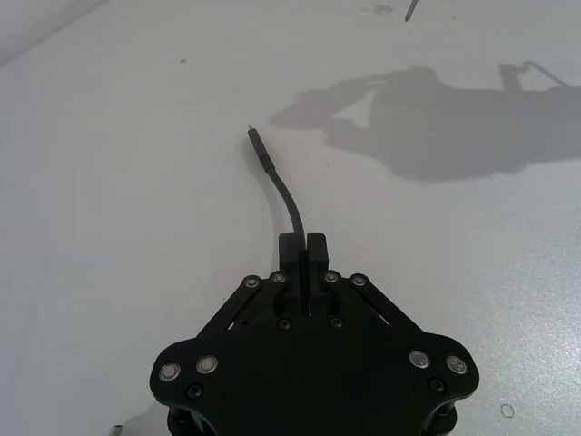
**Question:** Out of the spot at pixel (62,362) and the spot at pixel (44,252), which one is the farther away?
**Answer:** The spot at pixel (44,252)

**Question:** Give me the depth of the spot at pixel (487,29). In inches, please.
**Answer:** 10.7 inches

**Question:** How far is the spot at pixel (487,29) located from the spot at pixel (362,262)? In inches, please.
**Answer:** 8.6 inches

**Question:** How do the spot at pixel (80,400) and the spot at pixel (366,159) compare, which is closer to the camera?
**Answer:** The spot at pixel (80,400)

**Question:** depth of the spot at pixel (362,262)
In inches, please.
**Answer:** 7.5 inches

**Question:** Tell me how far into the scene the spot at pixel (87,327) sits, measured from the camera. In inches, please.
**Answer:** 8.0 inches

